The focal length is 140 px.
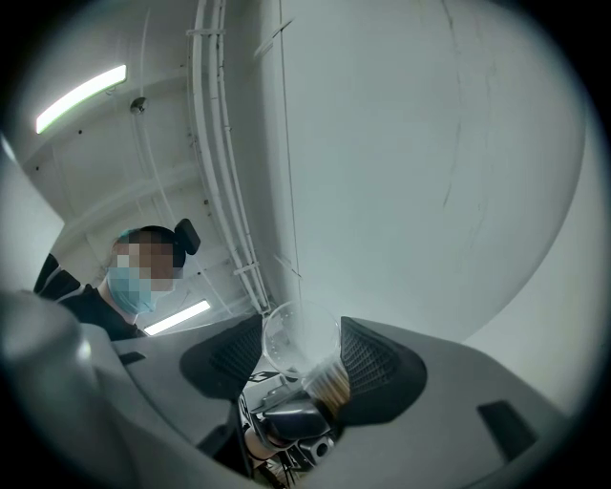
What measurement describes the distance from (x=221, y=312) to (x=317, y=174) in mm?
3569

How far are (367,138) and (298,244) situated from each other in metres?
1.100

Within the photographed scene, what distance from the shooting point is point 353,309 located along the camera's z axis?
110.1 cm

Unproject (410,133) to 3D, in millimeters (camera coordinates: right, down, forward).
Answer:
(417, -435, 398)

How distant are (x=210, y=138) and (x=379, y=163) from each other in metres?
1.542

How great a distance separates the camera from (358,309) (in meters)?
1.051

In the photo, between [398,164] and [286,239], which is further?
[286,239]

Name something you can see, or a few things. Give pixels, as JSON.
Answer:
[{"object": "round clear lid", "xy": [296, 339]}]

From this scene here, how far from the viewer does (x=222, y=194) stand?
1.420 meters

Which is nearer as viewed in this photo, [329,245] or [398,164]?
[398,164]

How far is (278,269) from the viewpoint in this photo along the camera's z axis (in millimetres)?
2312

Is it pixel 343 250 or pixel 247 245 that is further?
pixel 247 245

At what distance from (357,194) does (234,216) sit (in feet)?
4.432

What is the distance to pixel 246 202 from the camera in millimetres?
2559

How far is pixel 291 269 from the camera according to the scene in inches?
73.13

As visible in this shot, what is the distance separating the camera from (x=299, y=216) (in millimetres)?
1278

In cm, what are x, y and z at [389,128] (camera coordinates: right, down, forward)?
(35.8, -49.0, 45.4)

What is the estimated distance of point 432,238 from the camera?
485 mm
